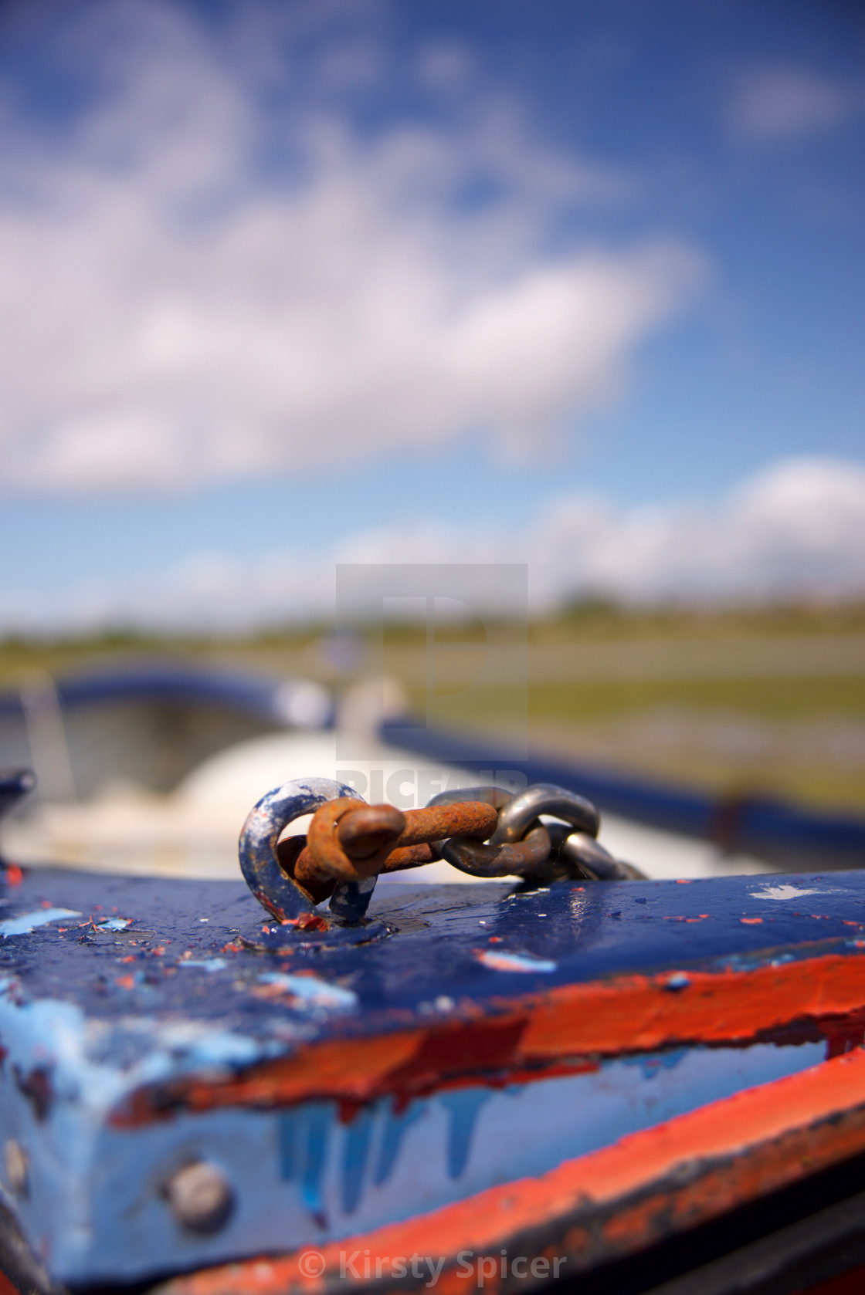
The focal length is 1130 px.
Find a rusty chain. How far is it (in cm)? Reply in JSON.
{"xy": [454, 838], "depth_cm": 39.8}
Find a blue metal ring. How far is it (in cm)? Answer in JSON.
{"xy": [267, 838], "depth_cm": 35.8}
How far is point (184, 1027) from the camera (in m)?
0.30
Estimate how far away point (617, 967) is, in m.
0.34
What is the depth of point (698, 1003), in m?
0.35
